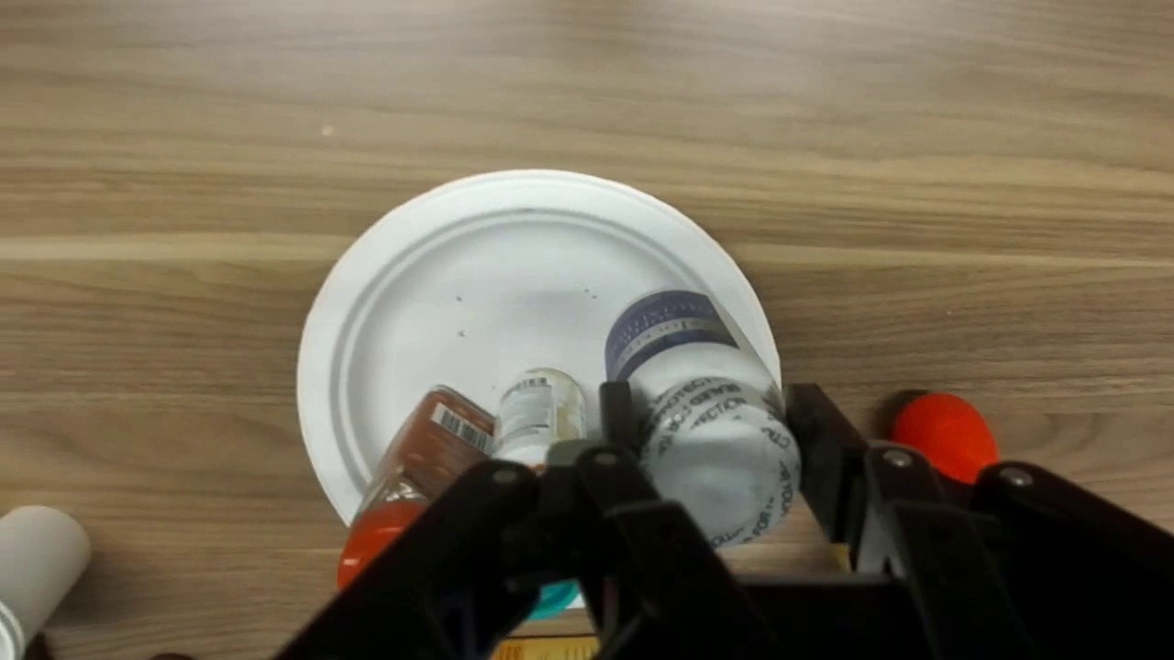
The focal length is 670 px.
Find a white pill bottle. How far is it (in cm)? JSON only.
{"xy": [719, 456], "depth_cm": 15.5}
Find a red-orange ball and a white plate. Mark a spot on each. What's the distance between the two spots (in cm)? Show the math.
Red-orange ball: pixel (939, 427), depth ≈ 30.1 cm
White plate: pixel (479, 290), depth ≈ 30.6 cm
Offset across the image ≈ 21.6 cm
Depth offset = 30.6 - 30.1 = 0.5 cm
Straight-line distance = sqrt(offset across the image^2 + depth offset^2) = sqrt(21.6^2 + 0.5^2) = 21.6 cm
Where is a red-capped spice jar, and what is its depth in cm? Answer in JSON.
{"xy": [442, 441], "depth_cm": 27.6}
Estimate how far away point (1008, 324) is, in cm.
32.3
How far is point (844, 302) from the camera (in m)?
0.316
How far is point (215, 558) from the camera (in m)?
0.351
